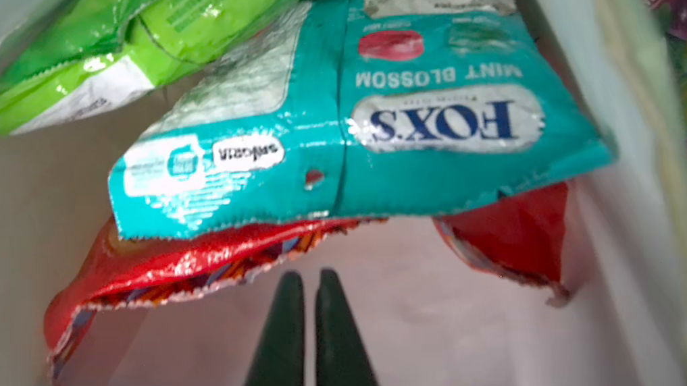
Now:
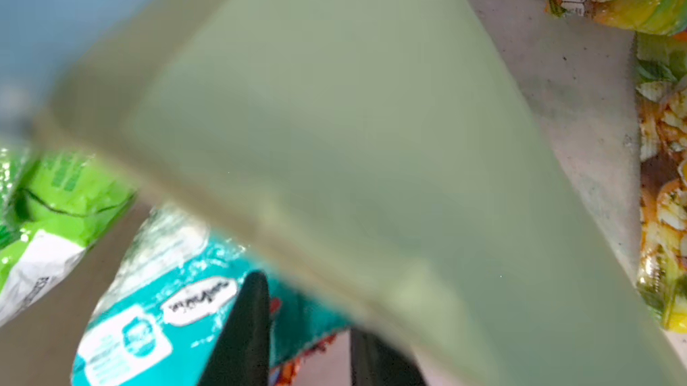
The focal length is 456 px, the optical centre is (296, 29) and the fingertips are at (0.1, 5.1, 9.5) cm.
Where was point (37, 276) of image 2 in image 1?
[100, 95]
